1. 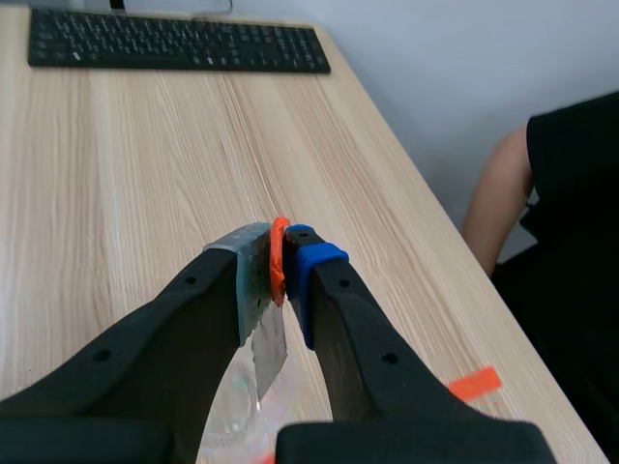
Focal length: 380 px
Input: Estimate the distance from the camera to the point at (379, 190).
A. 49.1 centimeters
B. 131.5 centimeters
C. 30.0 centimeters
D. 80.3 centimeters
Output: A
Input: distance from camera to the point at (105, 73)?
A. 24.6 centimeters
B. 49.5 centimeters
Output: B
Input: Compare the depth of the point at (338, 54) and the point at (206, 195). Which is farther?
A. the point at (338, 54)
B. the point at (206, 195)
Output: A
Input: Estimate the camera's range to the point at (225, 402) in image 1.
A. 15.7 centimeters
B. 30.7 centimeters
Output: B
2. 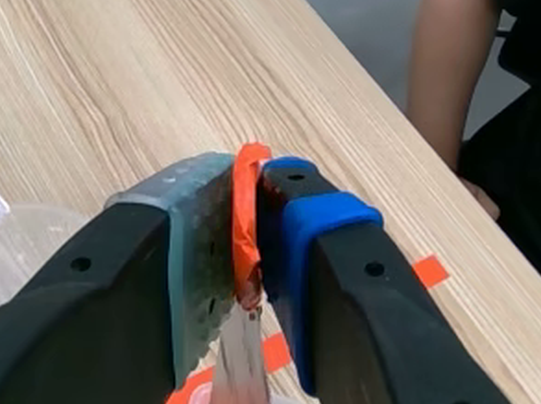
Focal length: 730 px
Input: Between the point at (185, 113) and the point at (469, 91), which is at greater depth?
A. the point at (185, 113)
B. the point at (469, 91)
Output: B
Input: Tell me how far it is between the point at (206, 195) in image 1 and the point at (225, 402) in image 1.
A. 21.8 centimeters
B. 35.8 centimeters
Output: A
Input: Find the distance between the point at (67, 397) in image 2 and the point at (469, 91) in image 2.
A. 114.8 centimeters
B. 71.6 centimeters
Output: B
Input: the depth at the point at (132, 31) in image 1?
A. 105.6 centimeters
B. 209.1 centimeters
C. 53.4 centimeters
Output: C
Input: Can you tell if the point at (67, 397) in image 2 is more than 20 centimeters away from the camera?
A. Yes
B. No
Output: B
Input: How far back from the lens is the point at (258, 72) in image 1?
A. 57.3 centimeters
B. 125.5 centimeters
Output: A
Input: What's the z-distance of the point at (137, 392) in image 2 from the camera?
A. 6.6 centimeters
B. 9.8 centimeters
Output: B
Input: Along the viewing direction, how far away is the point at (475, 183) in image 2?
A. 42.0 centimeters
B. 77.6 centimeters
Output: B
